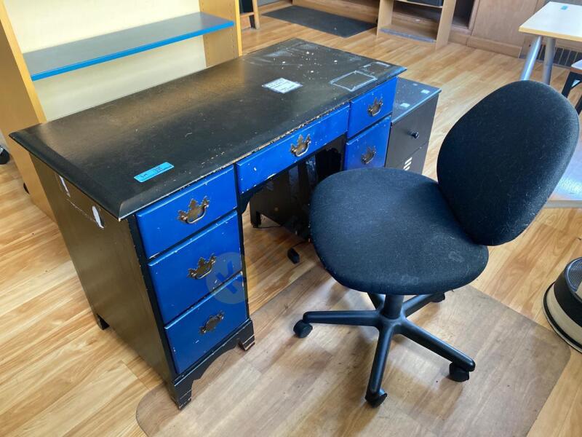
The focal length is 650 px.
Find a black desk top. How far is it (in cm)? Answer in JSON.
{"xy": [193, 124], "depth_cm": 178.0}
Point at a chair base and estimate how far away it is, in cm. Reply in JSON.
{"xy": [386, 330], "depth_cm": 202.7}
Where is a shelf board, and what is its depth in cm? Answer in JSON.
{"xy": [120, 44], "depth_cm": 231.1}
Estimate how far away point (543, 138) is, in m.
1.646
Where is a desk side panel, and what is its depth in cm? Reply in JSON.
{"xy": [107, 266], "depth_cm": 178.3}
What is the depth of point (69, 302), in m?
2.279
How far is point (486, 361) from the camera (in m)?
2.081
